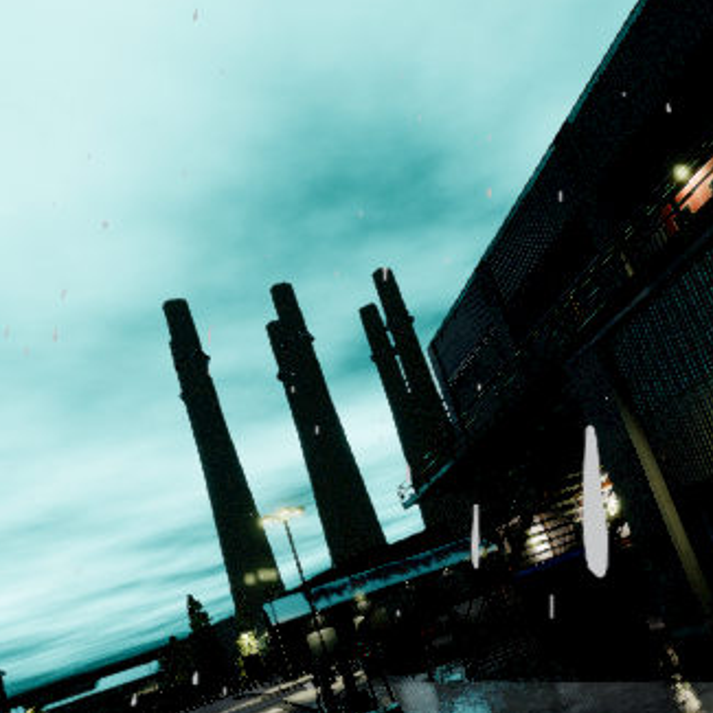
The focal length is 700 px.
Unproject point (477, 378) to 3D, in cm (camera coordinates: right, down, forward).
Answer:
(592, 120, 3331)

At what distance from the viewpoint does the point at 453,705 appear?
45.8 ft

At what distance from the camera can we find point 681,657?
9008mm

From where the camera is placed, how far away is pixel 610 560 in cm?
1047

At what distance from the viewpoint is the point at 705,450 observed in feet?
27.3

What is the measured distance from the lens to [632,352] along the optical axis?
943 centimetres

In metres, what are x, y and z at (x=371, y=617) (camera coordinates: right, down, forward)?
(1.55, 24.43, 62.91)

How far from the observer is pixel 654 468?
30.2 ft

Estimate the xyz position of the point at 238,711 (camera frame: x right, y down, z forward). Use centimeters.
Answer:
(-850, 2609, 4991)

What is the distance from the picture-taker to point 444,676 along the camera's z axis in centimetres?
2146

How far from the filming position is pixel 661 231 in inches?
770

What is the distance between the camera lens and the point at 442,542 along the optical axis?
75713mm
